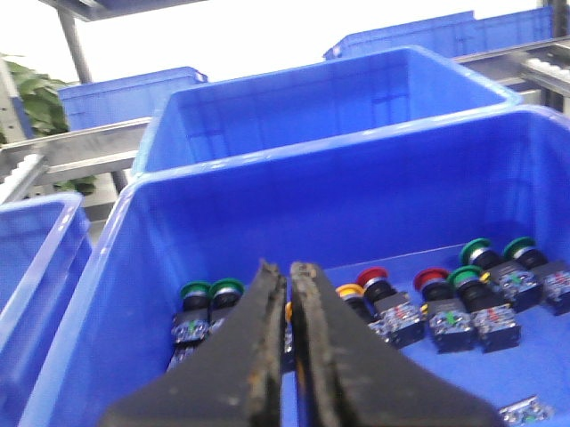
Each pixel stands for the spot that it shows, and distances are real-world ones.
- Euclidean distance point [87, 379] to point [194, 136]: 50.8 centimetres
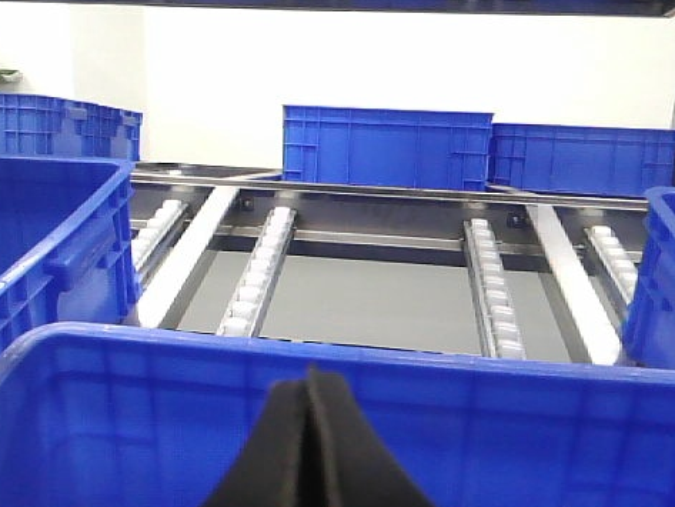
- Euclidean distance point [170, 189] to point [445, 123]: 56.5 centimetres
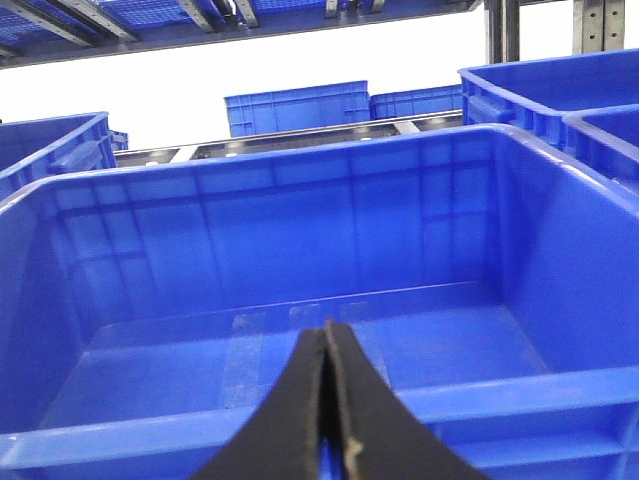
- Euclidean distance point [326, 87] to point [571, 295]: 112.5 centimetres
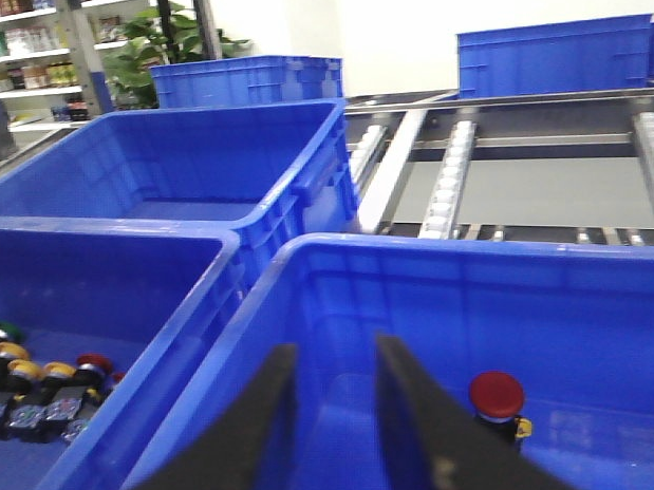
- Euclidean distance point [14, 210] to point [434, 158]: 68.2 centimetres
